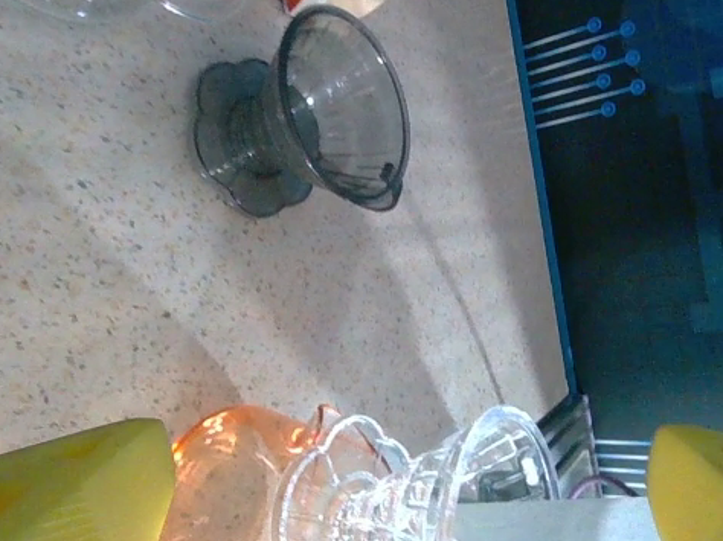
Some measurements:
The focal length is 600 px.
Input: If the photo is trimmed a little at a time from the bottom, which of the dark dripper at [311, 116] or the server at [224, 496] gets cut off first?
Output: the server
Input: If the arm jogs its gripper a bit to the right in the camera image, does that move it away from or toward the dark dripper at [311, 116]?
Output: away from
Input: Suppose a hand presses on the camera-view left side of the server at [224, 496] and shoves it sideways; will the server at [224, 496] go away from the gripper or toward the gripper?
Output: toward the gripper
